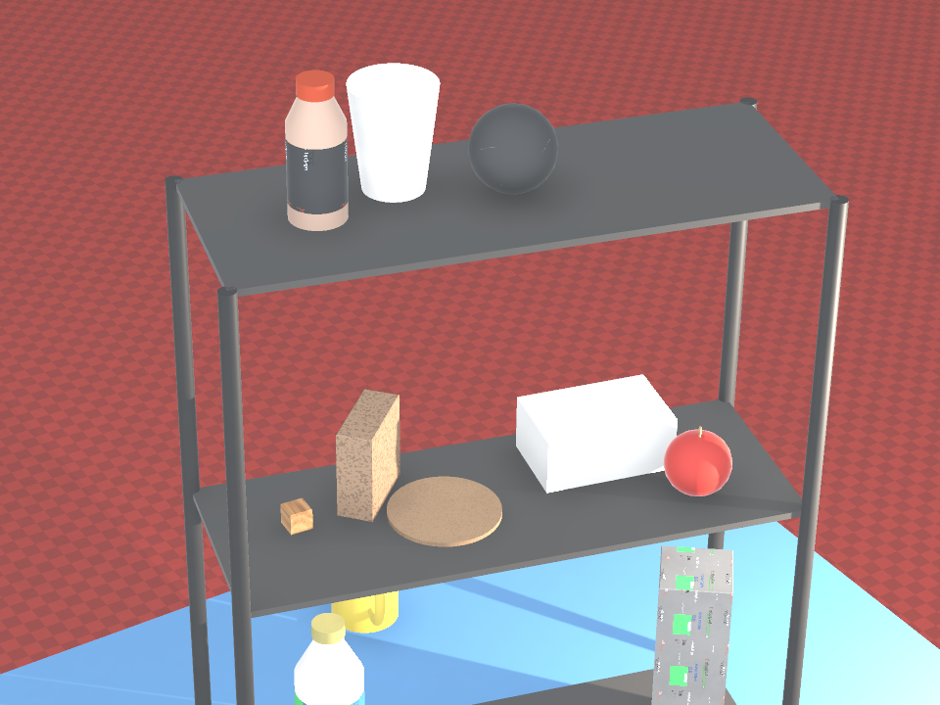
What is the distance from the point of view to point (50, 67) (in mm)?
5767

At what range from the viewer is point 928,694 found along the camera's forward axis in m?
2.542

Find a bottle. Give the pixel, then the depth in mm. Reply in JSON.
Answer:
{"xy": [329, 667], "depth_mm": 2324}

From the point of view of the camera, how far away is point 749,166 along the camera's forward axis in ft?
7.056

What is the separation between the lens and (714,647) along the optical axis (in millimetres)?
2379

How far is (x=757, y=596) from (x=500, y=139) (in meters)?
0.791

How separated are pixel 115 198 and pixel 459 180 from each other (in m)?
3.210

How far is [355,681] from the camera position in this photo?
7.667ft

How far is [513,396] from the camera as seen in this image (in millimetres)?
4638

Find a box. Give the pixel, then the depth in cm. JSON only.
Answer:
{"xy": [594, 433], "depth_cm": 226.6}

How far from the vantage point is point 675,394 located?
4649 mm

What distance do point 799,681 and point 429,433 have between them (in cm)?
221.1

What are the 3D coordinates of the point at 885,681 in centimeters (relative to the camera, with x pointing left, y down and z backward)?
(-40.9, 32.3, -255.9)

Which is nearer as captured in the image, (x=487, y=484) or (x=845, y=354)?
(x=487, y=484)

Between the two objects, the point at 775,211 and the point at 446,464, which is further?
the point at 446,464

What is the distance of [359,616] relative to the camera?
2604 mm

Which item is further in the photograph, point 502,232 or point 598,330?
point 598,330

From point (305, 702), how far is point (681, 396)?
2.373 meters

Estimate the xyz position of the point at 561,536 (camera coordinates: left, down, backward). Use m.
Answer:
(-0.078, 0.157, -2.227)
